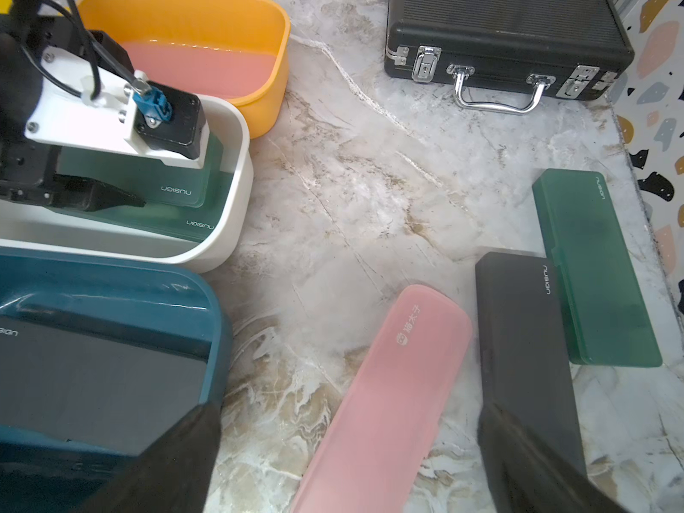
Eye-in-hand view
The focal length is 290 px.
**Question:** From where the camera is, is the surface at 258,137 the more distant one compared to the black case at 523,346?
**Answer:** yes

**Question:** closer to camera: the surface at 611,30 or the pink case at 390,400?
**Answer:** pink case at 390,400

**Question:** What's the z-distance of the surface at 213,420 from the camera, in inches? Digits only.
**Answer:** 3.7

**Question:** How far is the surface at 611,30 to the black case at 523,346, in inches? Digits only.
**Answer:** 15.4

